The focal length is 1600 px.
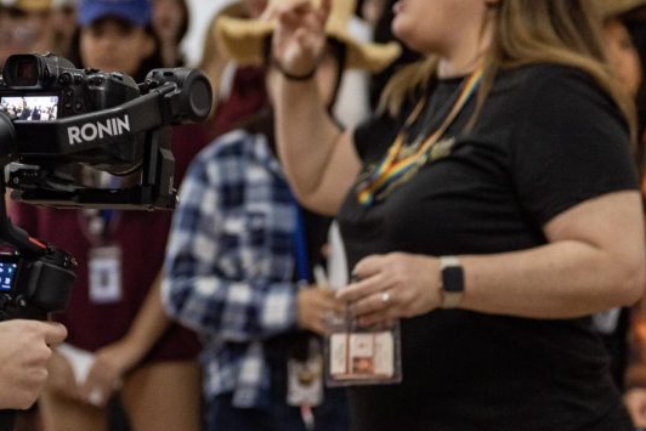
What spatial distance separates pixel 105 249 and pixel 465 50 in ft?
5.41

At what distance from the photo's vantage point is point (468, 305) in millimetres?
2185

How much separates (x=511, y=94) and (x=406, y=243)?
0.26 m

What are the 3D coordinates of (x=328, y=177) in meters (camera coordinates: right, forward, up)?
(0.01, 2.99, 0.07)

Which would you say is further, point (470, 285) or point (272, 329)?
point (272, 329)

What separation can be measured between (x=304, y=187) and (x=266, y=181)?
523mm

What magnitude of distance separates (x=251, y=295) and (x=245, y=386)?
19 cm

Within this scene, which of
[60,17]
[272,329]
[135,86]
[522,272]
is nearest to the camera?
[135,86]

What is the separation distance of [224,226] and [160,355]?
0.45 m

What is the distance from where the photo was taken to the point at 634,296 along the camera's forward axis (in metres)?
2.27

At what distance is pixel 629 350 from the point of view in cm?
395

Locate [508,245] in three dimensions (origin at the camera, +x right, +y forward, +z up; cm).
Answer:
(26, 226, -4)

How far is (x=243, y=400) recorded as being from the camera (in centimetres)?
337

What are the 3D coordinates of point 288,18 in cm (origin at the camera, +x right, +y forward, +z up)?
(-6, 277, 34)

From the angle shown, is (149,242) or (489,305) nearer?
(489,305)

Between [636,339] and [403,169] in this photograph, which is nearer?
[403,169]

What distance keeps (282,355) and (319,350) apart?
81 millimetres

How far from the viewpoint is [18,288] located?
1.36 m

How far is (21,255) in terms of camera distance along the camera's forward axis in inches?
54.1

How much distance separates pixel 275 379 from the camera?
11.1 ft

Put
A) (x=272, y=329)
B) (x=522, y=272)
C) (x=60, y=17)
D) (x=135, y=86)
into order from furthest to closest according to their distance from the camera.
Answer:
(x=60, y=17), (x=272, y=329), (x=522, y=272), (x=135, y=86)

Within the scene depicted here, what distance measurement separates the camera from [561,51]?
232 centimetres

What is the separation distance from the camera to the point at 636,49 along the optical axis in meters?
4.51
